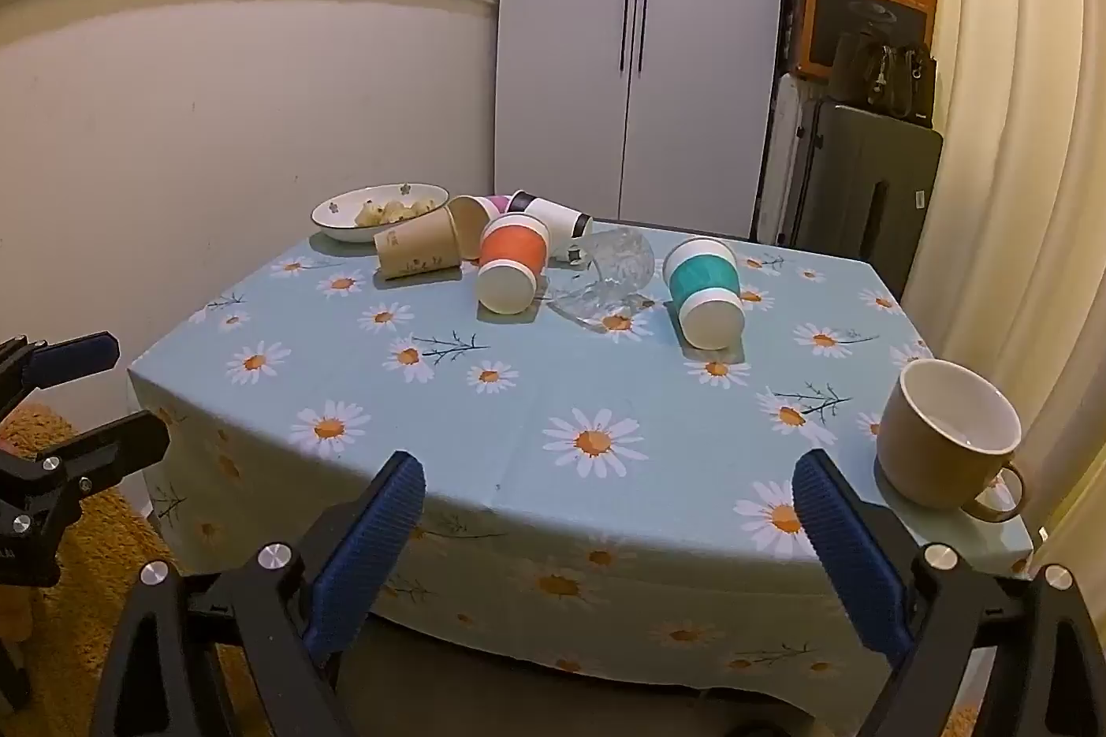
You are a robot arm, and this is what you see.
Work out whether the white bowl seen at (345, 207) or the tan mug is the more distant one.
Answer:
The white bowl is more distant.
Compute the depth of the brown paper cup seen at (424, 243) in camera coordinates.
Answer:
It's 48.0 centimetres away.
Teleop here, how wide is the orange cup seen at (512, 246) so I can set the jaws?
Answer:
6.1 centimetres wide.
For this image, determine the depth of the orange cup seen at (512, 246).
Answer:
I'd say 44.3 centimetres.
